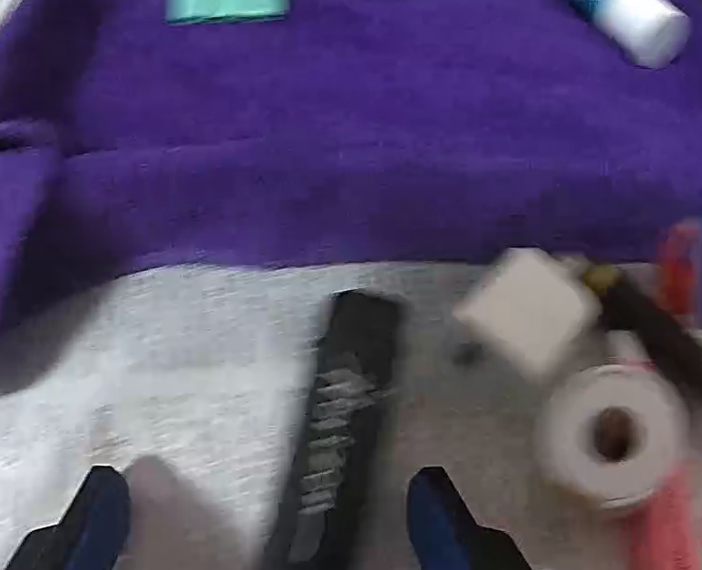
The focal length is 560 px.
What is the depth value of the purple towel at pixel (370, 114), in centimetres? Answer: around 18.3 cm
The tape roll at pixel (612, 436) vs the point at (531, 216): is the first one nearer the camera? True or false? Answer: true
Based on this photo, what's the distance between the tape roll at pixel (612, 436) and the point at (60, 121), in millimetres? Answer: around 183 mm
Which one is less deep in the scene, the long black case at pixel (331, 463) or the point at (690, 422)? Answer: the long black case at pixel (331, 463)
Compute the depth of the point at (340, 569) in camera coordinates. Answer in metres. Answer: around 0.104 m
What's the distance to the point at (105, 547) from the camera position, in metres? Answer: around 0.091 m
